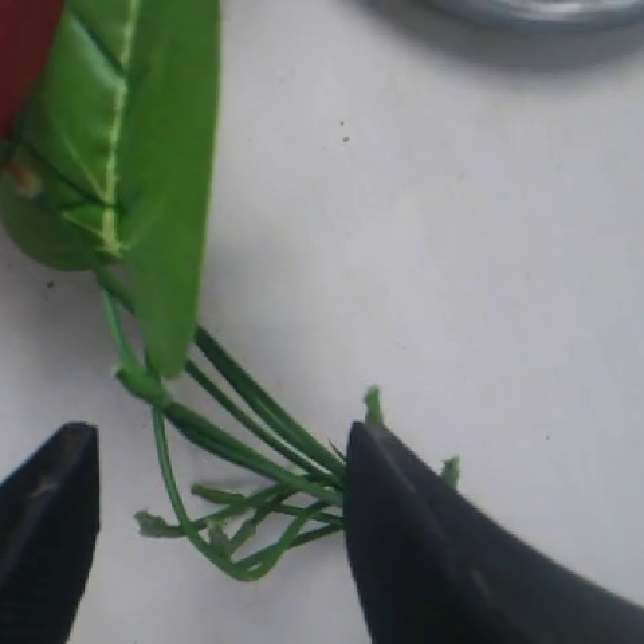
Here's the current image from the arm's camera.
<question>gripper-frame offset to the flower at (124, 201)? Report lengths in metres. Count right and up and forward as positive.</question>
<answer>-0.018, +0.048, +0.011</answer>
